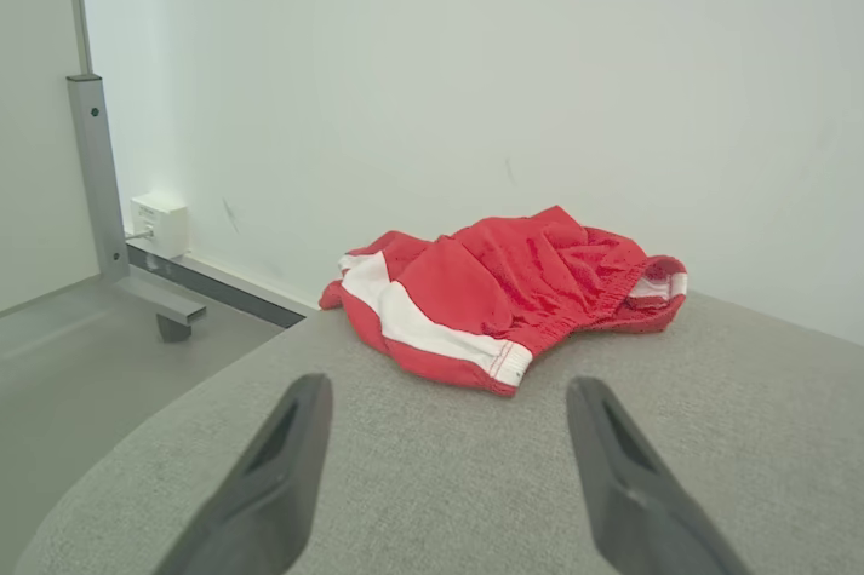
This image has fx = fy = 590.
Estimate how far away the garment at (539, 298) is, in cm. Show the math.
Real size ≈ 24.2 cm
Edge pixels: (353, 328), (687, 276)
Size in the image = √((687 − 353)² + (328 − 276)²) = 338 px
Depth = focal length × real size ÷ size in the image = 590 × 24.2 ÷ 338 = 42.2 cm
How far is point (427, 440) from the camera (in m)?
0.309
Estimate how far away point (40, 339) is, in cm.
91.6
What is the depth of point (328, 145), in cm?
82.2
